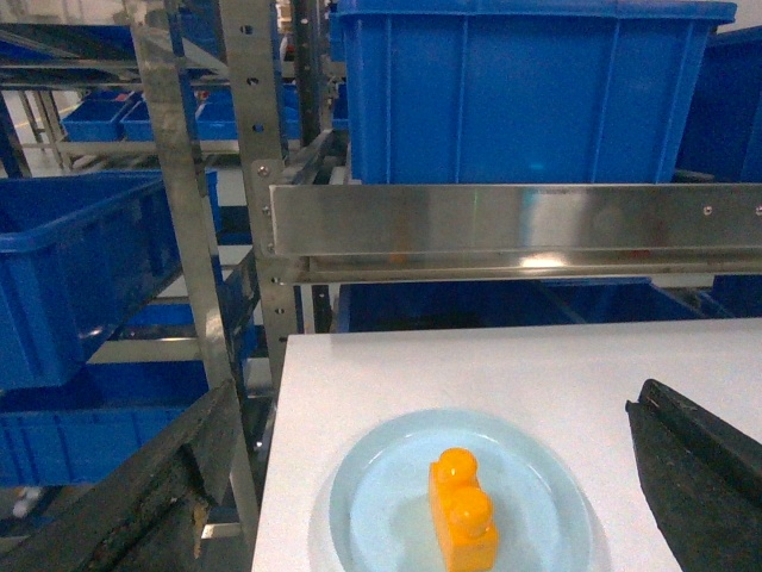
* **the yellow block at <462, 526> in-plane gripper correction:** Right 36 millimeters, down 195 millimeters.
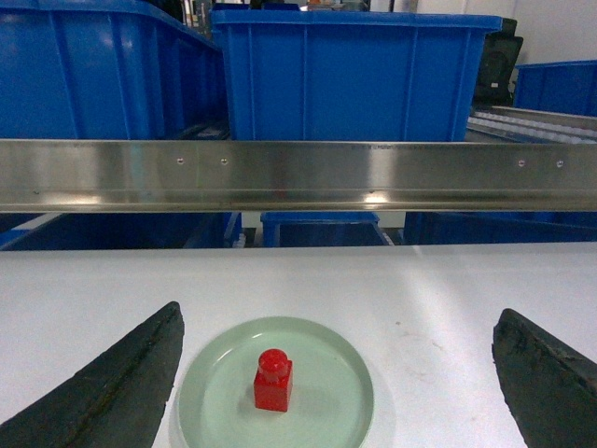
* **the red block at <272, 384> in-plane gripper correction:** Left 41 millimeters, down 210 millimeters.
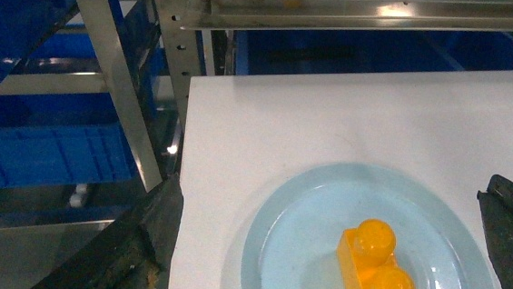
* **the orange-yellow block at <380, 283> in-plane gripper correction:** Right 41 millimeters, down 126 millimeters.
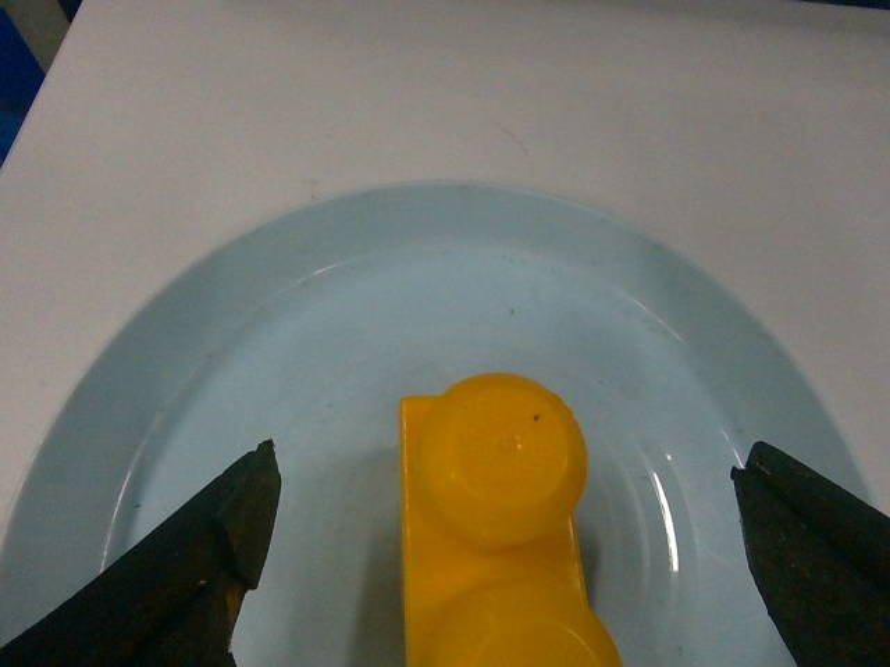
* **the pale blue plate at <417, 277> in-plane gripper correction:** Left 19 millimeters, up 7 millimeters.
